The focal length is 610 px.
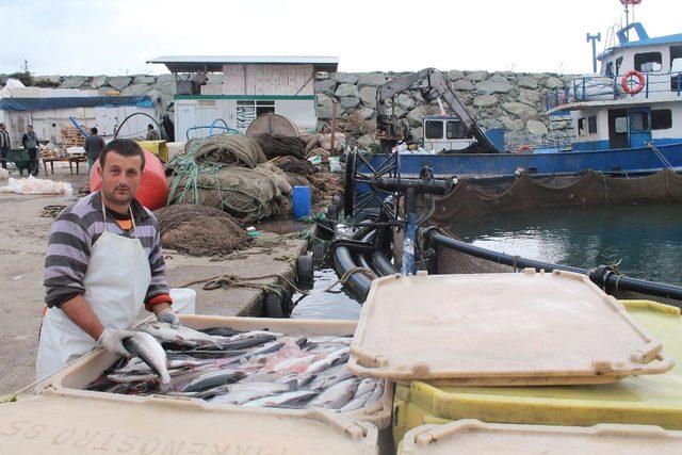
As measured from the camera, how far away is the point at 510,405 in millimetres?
1801

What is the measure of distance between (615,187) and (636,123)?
374 cm

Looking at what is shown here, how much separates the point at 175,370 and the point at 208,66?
76.9 ft

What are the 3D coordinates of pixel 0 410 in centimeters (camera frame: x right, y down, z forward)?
(-115, 62, 205)

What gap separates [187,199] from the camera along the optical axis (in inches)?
430

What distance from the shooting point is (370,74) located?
105 feet

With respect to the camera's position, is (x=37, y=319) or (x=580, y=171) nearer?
(x=37, y=319)

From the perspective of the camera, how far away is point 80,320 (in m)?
2.73

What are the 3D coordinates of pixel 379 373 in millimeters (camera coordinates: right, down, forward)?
(124, 467, 1940)

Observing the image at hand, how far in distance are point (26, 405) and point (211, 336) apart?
1123 mm

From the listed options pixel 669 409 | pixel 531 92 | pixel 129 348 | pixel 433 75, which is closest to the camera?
pixel 669 409

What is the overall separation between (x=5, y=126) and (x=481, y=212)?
1962 centimetres

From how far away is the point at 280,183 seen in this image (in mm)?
12328

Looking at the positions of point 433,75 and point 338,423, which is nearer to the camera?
point 338,423

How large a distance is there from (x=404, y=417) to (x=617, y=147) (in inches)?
866

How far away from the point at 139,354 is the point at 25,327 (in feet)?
10.5

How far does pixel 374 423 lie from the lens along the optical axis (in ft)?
6.56

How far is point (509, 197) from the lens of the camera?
56.4 ft

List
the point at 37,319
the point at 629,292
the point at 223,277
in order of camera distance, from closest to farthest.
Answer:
the point at 629,292 < the point at 37,319 < the point at 223,277

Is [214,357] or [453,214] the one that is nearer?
[214,357]

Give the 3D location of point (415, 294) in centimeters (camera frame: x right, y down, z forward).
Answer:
(33, 30, 274)

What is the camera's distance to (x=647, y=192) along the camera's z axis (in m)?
18.4

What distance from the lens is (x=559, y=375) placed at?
190 cm
